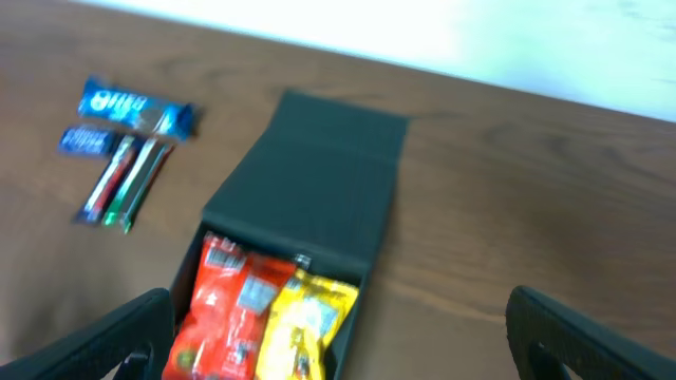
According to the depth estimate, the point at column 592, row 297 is 16.3 in from the camera.
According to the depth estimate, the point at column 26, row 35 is 23.8 in from the camera.
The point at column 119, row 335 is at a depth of 2.9 in.
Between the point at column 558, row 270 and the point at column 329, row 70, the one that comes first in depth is the point at column 558, row 270.
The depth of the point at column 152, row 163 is 19.0 in.
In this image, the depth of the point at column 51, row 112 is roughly 21.4 in.
